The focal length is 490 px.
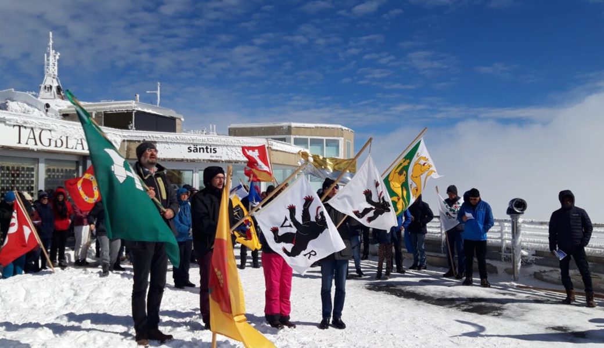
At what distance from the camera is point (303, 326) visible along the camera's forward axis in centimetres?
644

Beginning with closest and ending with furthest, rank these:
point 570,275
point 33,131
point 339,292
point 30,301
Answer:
point 339,292 → point 30,301 → point 570,275 → point 33,131

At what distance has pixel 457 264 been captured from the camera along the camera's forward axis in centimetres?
1167

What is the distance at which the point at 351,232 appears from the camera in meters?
10.2

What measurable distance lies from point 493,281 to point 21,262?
989cm

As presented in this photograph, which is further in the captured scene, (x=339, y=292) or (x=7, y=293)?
(x=7, y=293)

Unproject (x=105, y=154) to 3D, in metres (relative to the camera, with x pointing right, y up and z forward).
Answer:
(-2.05, 0.20, 5.11)

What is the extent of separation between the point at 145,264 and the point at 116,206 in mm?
762

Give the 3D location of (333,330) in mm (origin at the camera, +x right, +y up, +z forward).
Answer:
(400, -2025, 6297)

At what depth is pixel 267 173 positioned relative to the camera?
13453 mm

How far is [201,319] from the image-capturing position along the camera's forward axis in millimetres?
6586

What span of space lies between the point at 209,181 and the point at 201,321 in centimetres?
195

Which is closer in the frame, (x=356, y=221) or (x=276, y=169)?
(x=356, y=221)

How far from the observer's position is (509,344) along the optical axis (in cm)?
580

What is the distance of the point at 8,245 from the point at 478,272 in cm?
1012

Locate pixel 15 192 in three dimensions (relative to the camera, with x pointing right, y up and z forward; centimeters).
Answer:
(-577, -37, 986)

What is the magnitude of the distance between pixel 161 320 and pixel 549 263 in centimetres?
800

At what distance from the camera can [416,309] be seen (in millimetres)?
7695

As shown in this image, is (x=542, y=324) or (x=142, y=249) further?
(x=542, y=324)

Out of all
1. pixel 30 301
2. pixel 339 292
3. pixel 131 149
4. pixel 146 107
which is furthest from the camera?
pixel 146 107

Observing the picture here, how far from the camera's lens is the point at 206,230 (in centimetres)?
577

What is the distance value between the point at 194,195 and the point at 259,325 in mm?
1982

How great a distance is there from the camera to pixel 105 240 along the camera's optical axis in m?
9.88
